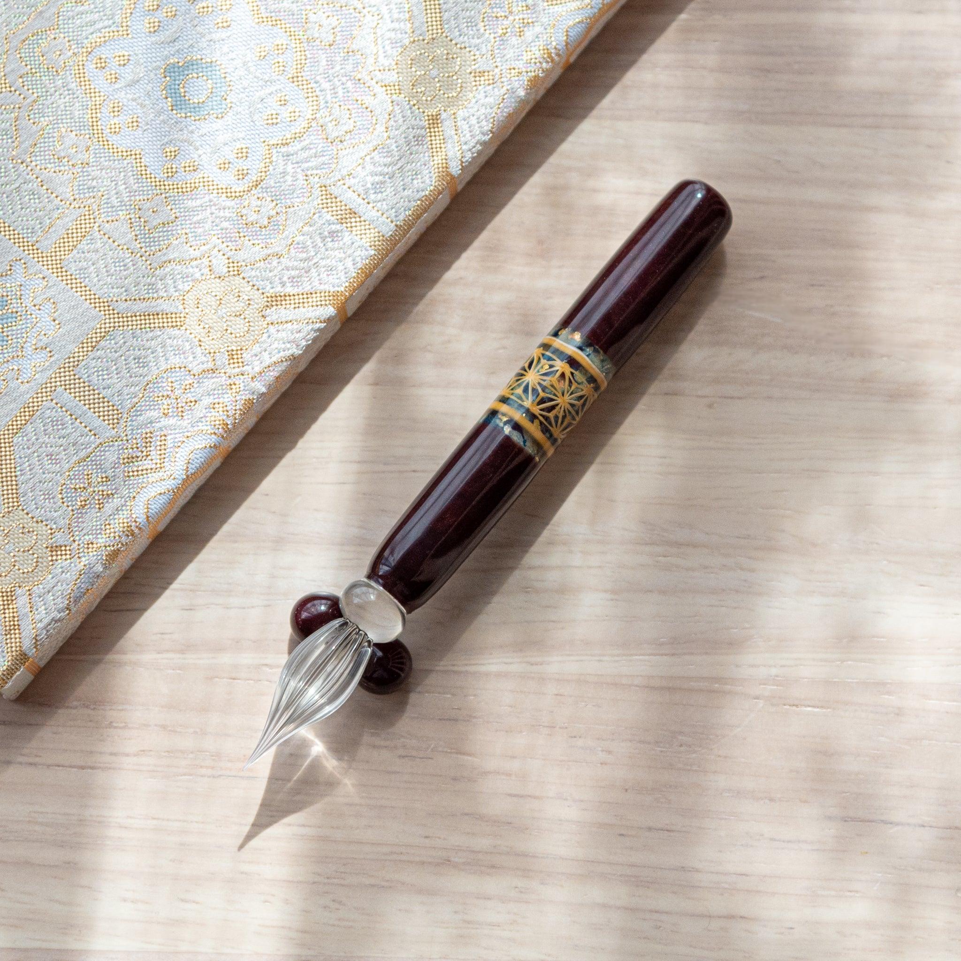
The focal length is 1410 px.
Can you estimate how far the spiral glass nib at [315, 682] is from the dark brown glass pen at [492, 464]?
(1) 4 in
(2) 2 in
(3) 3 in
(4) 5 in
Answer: 2
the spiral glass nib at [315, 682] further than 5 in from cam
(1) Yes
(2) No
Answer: 1
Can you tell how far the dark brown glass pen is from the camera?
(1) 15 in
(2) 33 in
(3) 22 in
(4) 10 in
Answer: 4
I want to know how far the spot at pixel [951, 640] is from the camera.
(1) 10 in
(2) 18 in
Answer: 1
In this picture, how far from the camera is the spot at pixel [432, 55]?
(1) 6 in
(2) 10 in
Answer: 2
